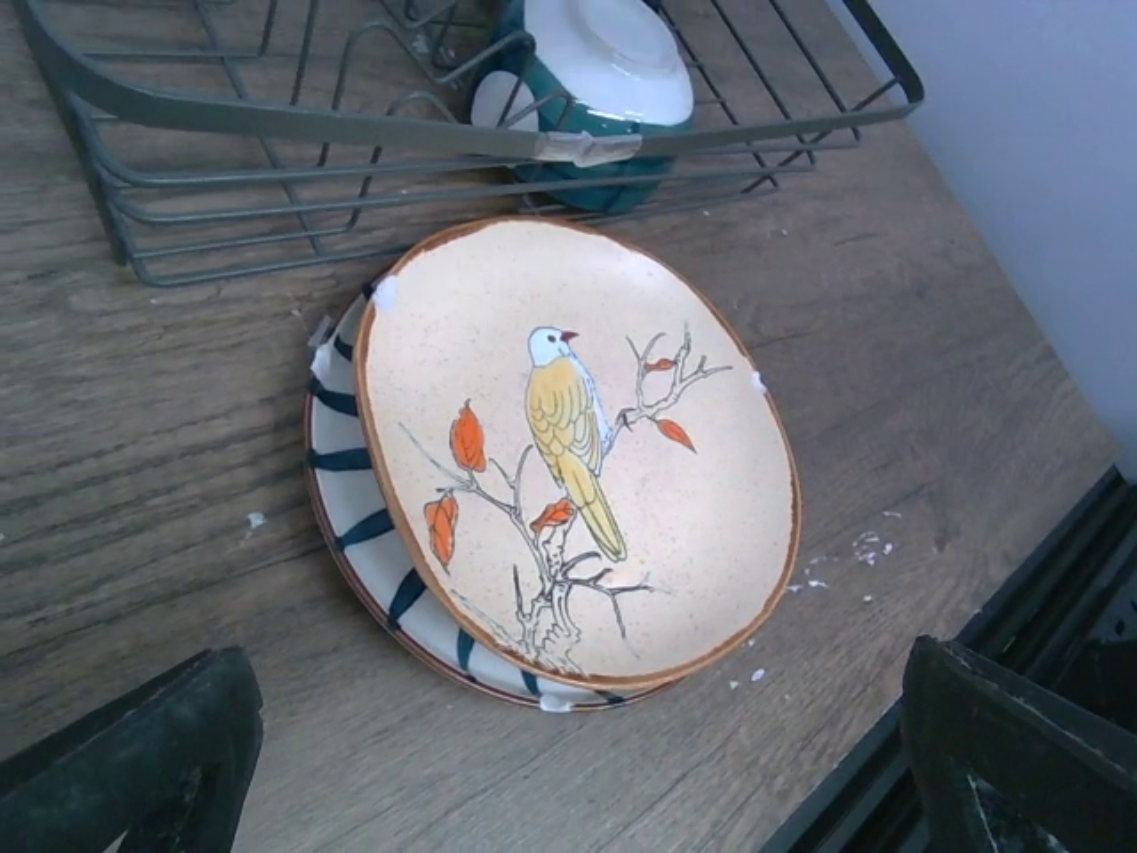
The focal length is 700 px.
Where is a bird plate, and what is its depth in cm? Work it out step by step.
Pixel: (574, 434)
Edges: (465, 226), (689, 673)
Size in pixels = √((689 - 465)² + (673 - 226)²) = 500 px
Real size ≈ 19.2 cm
Distance = focal length · real size / size in pixels = 700 · 19.2 / 500 = 26.9 cm
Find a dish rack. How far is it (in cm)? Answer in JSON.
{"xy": [242, 84], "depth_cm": 29.8}
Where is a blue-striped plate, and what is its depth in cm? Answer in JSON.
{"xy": [373, 558], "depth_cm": 22.4}
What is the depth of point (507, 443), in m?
0.271
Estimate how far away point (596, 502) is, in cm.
28.0
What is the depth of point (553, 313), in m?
0.308
